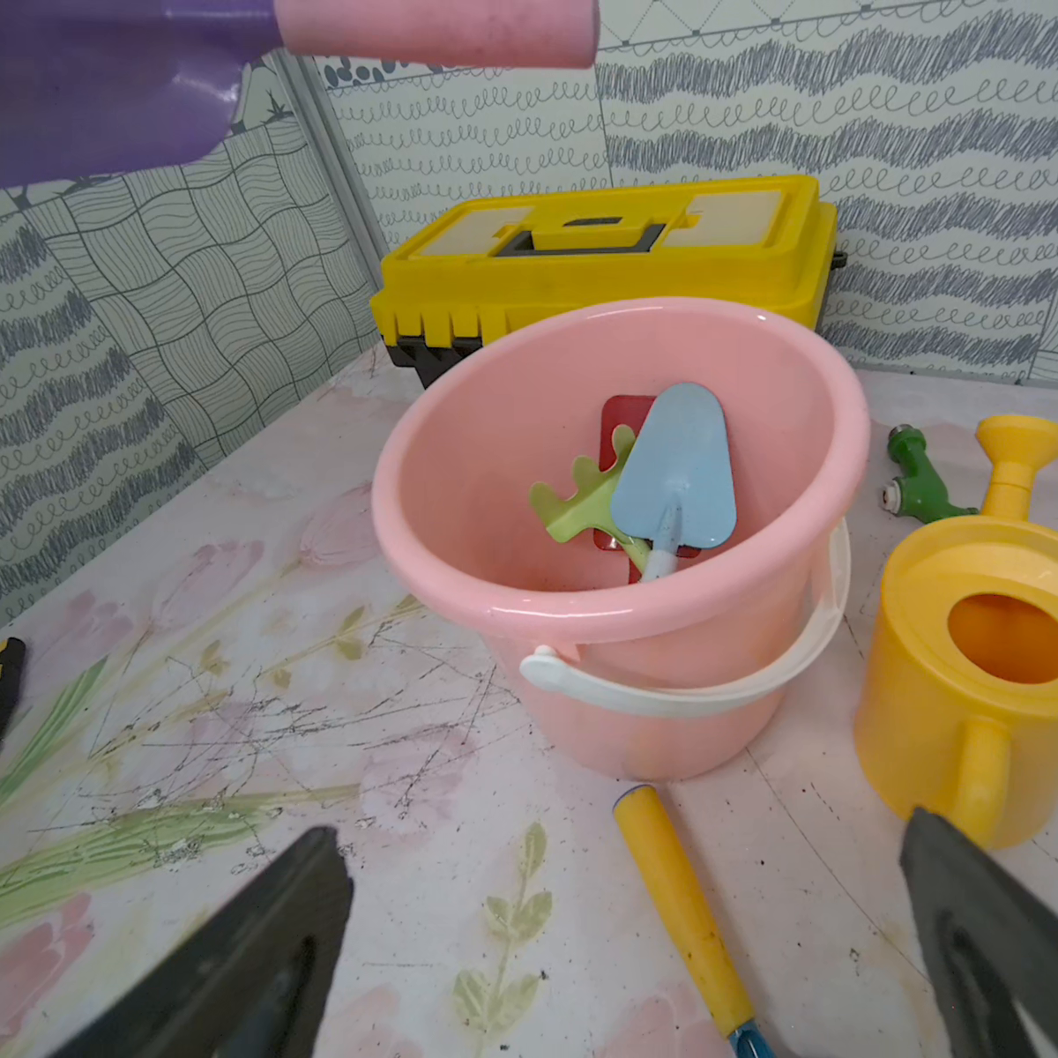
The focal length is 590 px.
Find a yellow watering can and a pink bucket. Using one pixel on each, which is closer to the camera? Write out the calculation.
Yellow watering can: at (1010, 659), depth ≈ 25.3 cm
Pink bucket: at (652, 670), depth ≈ 21.8 cm
Depths: 21.8 < 25.3
Closer: pink bucket
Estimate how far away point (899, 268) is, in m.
0.546
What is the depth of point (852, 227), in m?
0.541
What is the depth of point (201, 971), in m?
0.066
